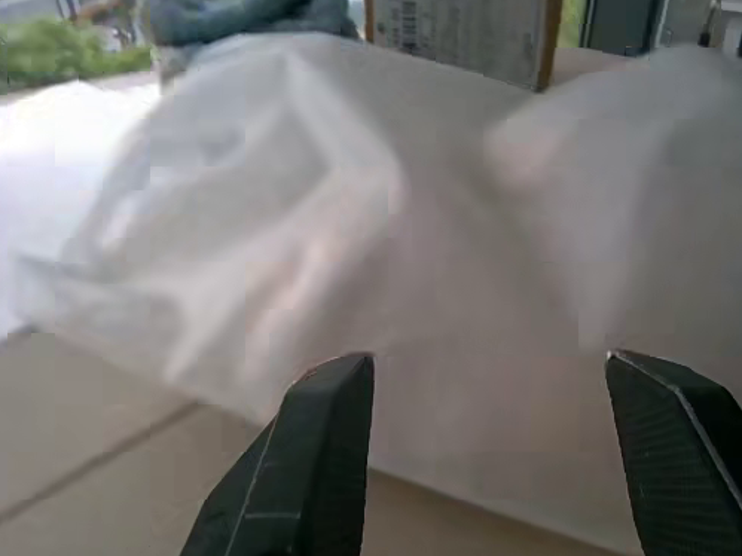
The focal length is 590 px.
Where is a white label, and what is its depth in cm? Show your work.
Pixel: (481, 24)
Opposite edges: (373, 18), (543, 34)
Span in the image = sqrt((543 - 373)**2 + (34 - 18)**2) = 171 px
Physical span ~ 11.6 cm
Distance from the camera = focal length * physical span / span in the image = 590 * 11.6 / 171 = 40.0 cm
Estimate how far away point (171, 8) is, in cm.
29.7
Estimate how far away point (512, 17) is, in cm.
38.0
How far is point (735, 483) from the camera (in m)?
0.06
